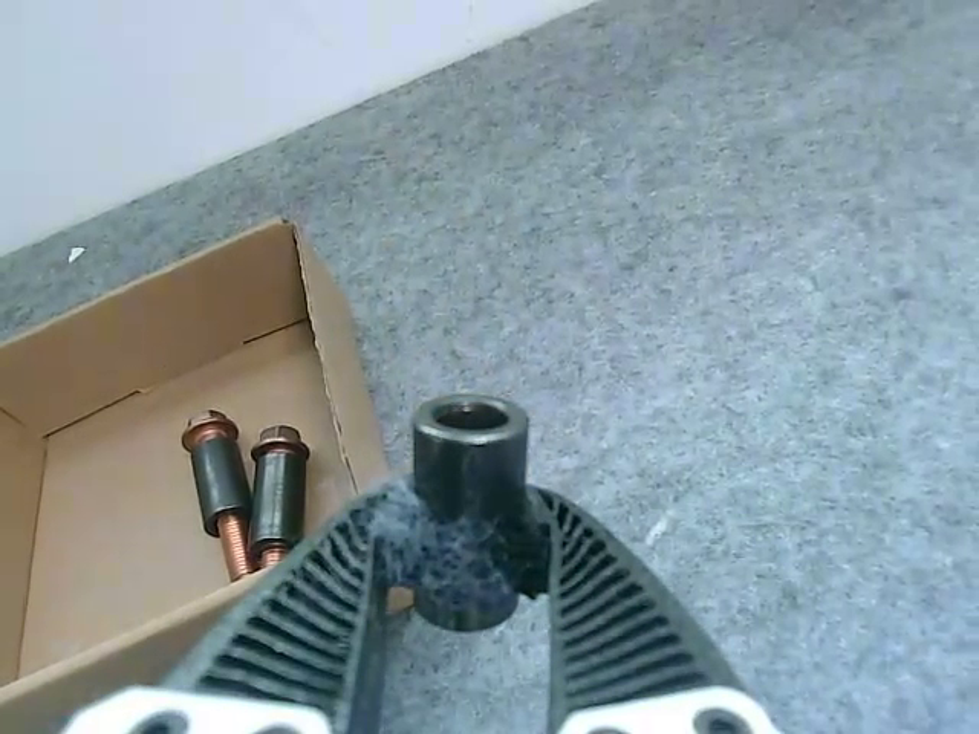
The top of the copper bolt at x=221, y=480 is 2 cm above the table.
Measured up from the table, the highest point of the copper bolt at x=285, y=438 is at 2 cm.
